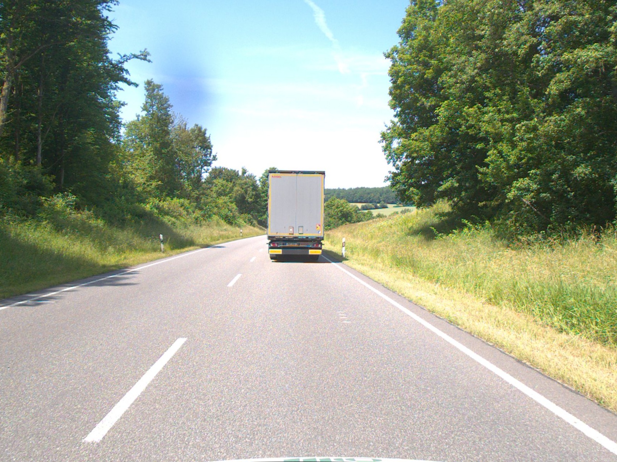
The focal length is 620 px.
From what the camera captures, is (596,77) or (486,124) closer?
(596,77)

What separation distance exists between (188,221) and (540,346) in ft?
219

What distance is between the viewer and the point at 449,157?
113 ft

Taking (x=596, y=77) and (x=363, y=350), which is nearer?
(x=363, y=350)

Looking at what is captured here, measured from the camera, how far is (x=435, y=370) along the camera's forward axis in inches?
272

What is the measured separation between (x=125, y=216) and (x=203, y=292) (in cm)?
3822

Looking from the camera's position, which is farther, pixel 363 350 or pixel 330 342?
pixel 330 342

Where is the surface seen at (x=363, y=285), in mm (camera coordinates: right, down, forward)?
(1539, 1433, 17363)

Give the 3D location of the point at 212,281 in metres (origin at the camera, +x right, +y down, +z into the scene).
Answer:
(-2.76, 1.38, 17.92)

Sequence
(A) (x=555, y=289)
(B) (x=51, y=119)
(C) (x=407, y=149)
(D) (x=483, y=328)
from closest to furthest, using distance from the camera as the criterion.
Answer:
(D) (x=483, y=328), (A) (x=555, y=289), (C) (x=407, y=149), (B) (x=51, y=119)

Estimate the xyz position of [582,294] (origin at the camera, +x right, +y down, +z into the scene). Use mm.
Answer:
(4296, 956, 9847)

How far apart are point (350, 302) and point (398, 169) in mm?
28606

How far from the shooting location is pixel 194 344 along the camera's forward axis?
26.9 feet

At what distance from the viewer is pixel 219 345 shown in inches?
321

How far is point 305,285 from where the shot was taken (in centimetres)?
1689

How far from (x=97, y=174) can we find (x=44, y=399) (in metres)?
54.0

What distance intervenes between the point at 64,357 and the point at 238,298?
6.40 meters

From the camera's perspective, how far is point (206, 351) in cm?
772

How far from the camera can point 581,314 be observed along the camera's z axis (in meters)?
9.88

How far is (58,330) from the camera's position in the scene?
9243mm

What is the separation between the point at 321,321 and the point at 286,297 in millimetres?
3697

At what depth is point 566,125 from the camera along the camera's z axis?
1877 cm

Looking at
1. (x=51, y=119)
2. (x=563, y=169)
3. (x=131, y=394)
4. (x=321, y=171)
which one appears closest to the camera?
(x=131, y=394)
